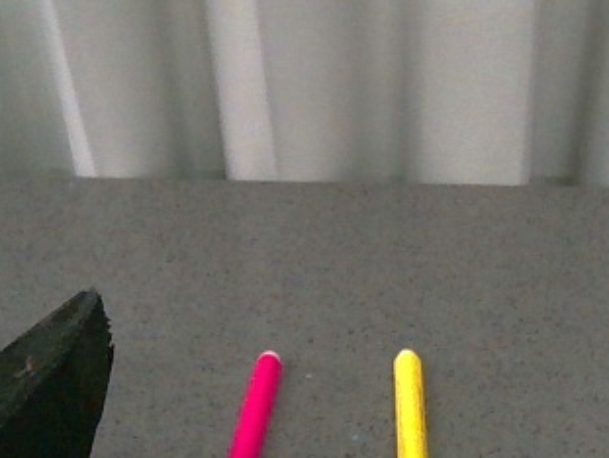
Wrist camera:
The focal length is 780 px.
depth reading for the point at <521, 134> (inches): 24.5
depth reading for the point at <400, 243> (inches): 22.7
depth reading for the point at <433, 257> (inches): 22.1
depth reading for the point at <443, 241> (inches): 22.7
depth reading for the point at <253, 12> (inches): 22.3
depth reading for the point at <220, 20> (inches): 23.0
